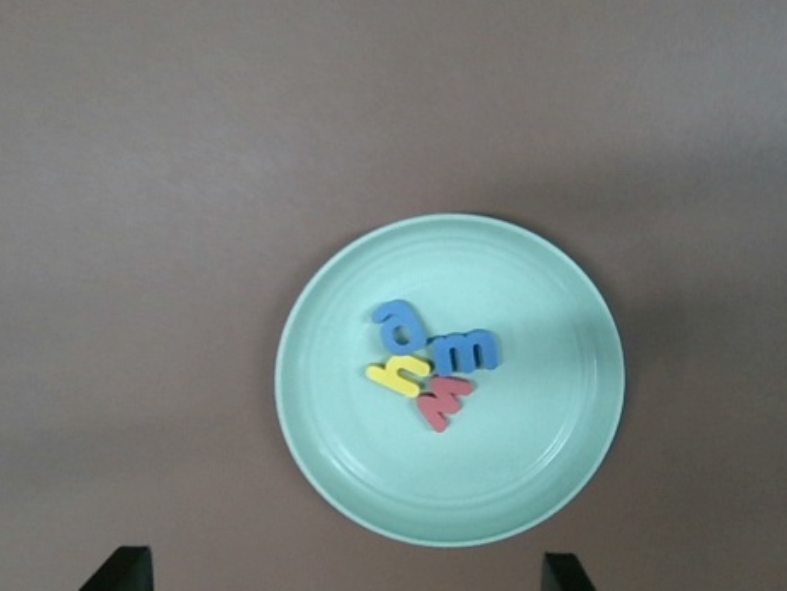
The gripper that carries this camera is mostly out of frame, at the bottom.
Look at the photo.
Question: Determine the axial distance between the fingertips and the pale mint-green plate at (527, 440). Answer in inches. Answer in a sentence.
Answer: Looking down the gripper's axis, the fingertips are behind the pale mint-green plate at (527, 440) by 9.5in.

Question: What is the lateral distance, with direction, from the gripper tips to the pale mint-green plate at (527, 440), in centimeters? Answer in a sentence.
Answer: The lateral offset of the pale mint-green plate at (527, 440) from the gripper fingertips is 9.4cm to the right.

